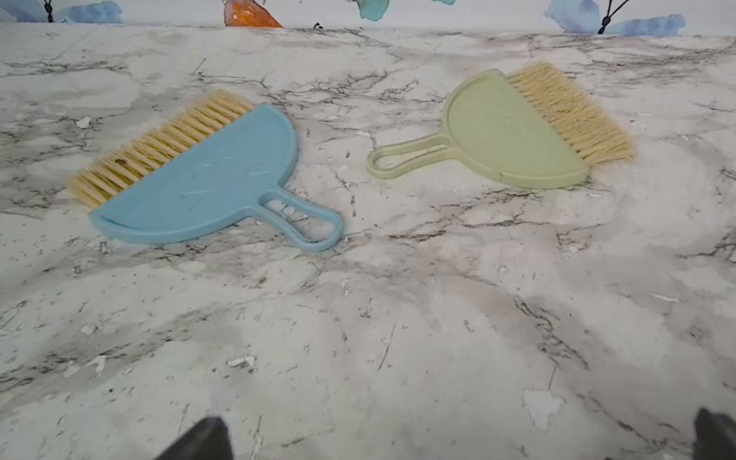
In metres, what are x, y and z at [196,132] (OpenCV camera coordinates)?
(-0.107, -0.060, 0.328)

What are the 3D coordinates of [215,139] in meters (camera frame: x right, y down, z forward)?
(-0.093, -0.055, 0.319)

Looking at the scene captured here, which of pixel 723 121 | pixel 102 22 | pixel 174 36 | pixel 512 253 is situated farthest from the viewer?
pixel 102 22

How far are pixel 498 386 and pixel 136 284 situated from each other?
0.590ft

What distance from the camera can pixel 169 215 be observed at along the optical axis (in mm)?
283

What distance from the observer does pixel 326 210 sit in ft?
0.887

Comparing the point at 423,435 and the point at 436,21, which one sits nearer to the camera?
the point at 423,435

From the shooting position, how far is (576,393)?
0.632 feet

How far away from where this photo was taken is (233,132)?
0.323 meters

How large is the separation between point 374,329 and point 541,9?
33.8 cm

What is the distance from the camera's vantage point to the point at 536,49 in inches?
14.79

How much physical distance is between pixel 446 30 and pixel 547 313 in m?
0.284

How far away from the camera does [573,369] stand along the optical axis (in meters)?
0.199

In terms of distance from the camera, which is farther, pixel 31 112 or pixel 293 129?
pixel 31 112

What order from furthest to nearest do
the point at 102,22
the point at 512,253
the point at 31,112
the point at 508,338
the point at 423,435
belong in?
the point at 102,22
the point at 31,112
the point at 512,253
the point at 508,338
the point at 423,435

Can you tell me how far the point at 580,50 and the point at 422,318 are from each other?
0.276m

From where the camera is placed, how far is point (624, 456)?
0.175 m

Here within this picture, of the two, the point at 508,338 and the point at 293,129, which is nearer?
the point at 508,338

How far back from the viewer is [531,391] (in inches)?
7.72

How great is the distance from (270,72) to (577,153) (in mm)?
245

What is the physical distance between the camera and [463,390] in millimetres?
201

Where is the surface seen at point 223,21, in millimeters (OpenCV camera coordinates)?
(-140, -195, 489)

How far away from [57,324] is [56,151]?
14.0 centimetres
